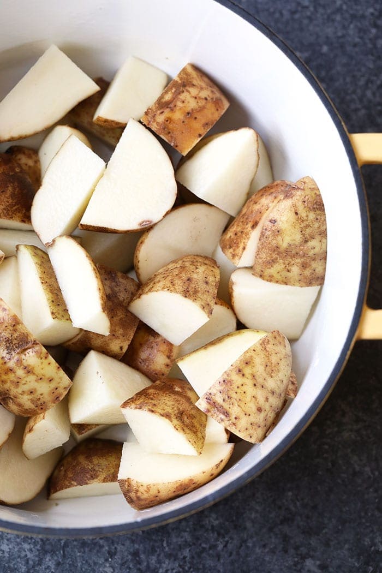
**Question:** How much is the width of the white potato flesh @ (132, 185) in m? Number only.
**Answer:** 0.049

**Question:** I want to know how far the brown potato skin @ (251, 389) is from the camera. Use m. Number only.
**Answer:** 0.389

**Question:** Estimate the physical length of the raw potato @ (167, 472) from the picture. Use m. Number only.
**Answer:** 0.051

